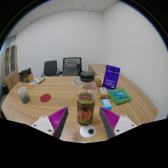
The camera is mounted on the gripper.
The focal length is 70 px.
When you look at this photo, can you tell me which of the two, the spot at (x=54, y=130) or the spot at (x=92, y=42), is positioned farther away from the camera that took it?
the spot at (x=92, y=42)

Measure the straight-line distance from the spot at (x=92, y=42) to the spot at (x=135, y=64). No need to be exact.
roughly 1320 mm

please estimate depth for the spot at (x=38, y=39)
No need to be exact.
roughly 1221 mm

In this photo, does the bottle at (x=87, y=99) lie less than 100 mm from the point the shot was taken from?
no

